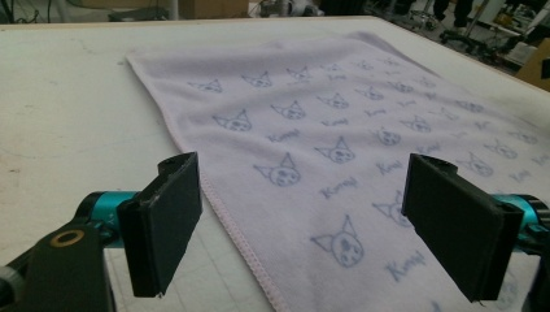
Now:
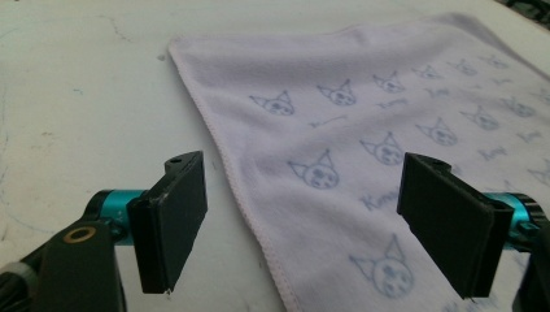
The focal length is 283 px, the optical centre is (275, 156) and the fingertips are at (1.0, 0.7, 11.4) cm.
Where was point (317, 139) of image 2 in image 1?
[236, 104]
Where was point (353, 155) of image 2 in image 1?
[264, 113]
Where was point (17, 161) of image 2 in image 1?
[7, 121]
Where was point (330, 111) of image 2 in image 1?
[250, 90]
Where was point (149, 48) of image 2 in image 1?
[111, 57]
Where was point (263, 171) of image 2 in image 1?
[194, 122]
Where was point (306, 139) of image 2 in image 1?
[228, 104]
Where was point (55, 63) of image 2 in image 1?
[35, 66]
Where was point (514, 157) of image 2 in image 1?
[391, 114]
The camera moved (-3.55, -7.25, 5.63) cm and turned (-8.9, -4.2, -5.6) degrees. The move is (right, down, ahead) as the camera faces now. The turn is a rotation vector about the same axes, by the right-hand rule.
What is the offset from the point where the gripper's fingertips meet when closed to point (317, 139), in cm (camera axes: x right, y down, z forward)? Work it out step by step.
Match in image 1: (236, 104)
Lens distortion: small
With the camera's turn undone = (236, 104) rotated by (8.9, 4.2, 5.6) degrees = (263, 55)
Shift in y = 55 - 139 = -84 px
Pixels from centre = 55 - 156 = -101 px
Depth = (focal length × move down - pixels from centre × move ahead) / shift = (283 × (-7.25) - (-101) × 5.63) / (-84) = (-2051.75 - (-568.63)) / (-84) = -1483.12 / (-84) = 17.7 cm
Right of the camera = (x - centre x) × depth / focal length = (317 - 275) × 17.7 / 283 = 2.6 cm
Down from the camera = (y - centre y) × depth / focal length = (139 - 156) × 17.7 / 283 = -1.1 cm
From the fingertips = (right, down, depth) - fingertips = (2.6, -1.1, 17.7) - (1.0, 0.7, 11.4) = (1.6, -1.8, 6.3) cm
If I closed now, would that point be between the fingertips? no
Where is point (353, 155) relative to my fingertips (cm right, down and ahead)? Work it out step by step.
Match in image 1: (264, 113)
Lens distortion: small
With the camera's turn undone = (264, 113) rotated by (8.9, 4.2, 5.6) degrees = (291, 67)
Shift in y = 67 - 155 = -88 px
Pixels from centre = 67 - 156 = -89 px
Depth = (focal length × move down - pixels from centre × move ahead) / shift = (283 × (-7.25) - (-89) × 5.63) / (-88) = (-2051.75 - (-501.07)) / (-88) = -1550.68 / (-88) = 17.6 cm
Right of the camera = (x - centre x) × depth / focal length = (353 - 275) × 17.6 / 283 = 4.9 cm
Down from the camera = (y - centre y) × depth / focal length = (155 - 156) × 17.6 / 283 = -0.1 cm
From the fingertips = (right, down, depth) - fingertips = (4.9, -0.1, 17.6) - (1.0, 0.7, 11.4) = (3.9, -0.8, 6.2) cm
If I closed now, would that point be between the fingertips? no
